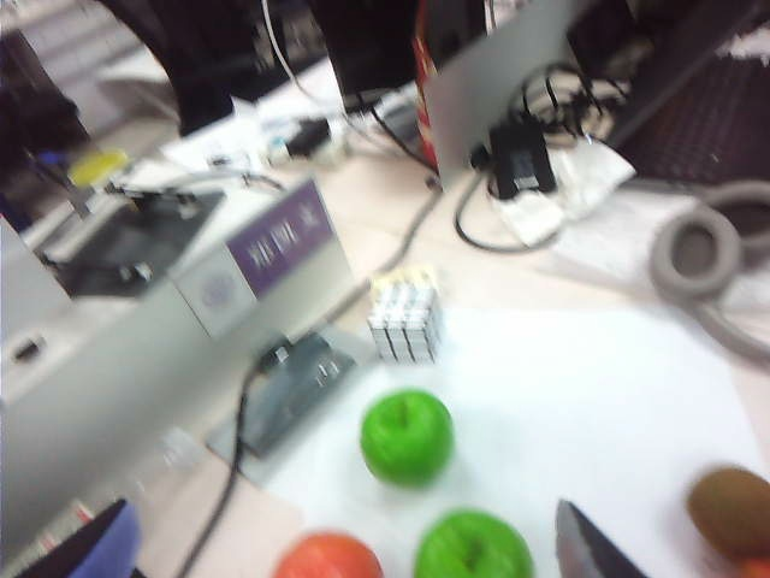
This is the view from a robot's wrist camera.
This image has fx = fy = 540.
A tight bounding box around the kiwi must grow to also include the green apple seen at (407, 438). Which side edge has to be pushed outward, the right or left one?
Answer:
Left
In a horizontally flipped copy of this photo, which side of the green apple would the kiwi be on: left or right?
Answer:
Left
